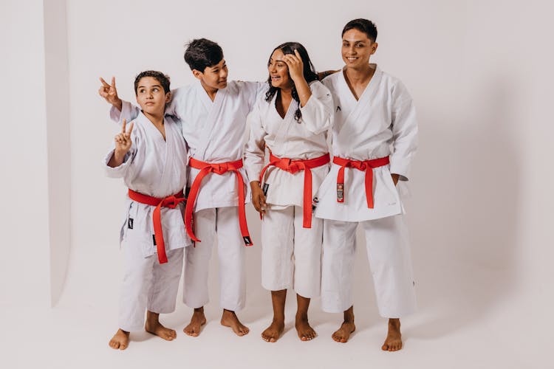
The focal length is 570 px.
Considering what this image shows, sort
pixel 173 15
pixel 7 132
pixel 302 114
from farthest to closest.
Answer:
pixel 173 15
pixel 7 132
pixel 302 114

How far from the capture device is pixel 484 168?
13.0ft

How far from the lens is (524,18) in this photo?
345 cm

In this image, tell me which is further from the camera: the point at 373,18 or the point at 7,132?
the point at 373,18

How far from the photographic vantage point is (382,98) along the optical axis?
2.82m

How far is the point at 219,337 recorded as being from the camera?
3145mm

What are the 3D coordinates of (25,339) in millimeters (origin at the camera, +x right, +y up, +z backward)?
(-1346, -832, -3068)

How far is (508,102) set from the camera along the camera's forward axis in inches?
143

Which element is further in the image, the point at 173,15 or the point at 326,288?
the point at 173,15

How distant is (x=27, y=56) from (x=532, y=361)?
3.13 m

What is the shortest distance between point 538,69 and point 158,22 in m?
2.45

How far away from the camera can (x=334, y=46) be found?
3.91m

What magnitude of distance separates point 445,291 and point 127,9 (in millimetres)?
2847

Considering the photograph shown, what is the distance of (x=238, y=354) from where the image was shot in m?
2.96

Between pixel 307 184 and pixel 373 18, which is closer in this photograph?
pixel 307 184

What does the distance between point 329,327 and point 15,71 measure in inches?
90.2

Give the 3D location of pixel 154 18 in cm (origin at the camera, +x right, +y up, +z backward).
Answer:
(-84, 114, -393)

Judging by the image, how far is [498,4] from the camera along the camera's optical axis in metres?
3.73

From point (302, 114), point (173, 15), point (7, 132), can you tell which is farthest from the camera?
point (173, 15)

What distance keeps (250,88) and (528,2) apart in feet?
5.77

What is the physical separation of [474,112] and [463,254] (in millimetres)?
1036

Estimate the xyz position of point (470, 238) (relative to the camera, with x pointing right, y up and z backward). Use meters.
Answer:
(1.41, -0.39, -4.16)

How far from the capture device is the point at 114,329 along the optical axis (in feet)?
10.5
